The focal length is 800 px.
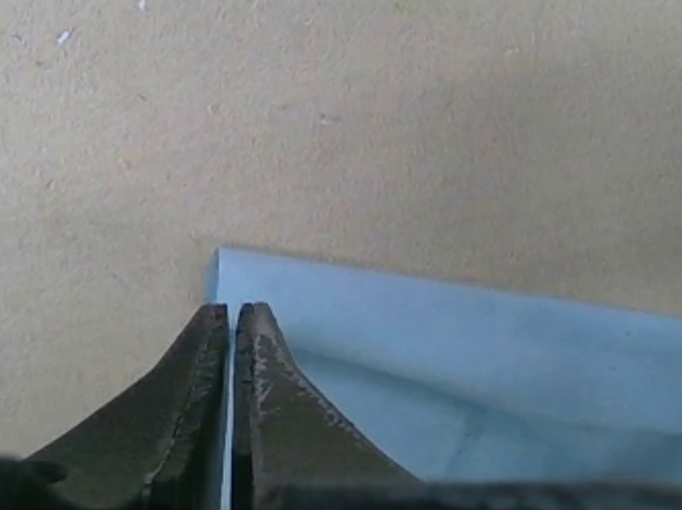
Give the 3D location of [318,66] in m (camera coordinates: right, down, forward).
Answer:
(-0.006, -0.046, 0.191)

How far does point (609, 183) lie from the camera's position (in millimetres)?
210

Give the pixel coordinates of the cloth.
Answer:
[494,375]

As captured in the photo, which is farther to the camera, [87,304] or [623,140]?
[623,140]

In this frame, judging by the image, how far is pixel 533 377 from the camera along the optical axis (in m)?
0.206

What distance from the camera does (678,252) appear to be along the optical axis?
8.50 inches

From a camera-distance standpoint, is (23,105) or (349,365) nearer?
(23,105)

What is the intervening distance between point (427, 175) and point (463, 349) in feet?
0.144

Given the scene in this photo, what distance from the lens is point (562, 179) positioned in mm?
207

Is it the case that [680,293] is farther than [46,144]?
Yes

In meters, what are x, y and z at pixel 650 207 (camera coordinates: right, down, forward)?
(0.080, -0.013, 0.213)

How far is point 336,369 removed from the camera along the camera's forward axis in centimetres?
19.7

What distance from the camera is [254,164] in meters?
0.190

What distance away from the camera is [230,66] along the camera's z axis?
187 mm

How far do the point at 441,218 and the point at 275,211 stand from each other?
4.2cm

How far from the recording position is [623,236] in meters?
0.212

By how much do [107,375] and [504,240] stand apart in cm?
10.3
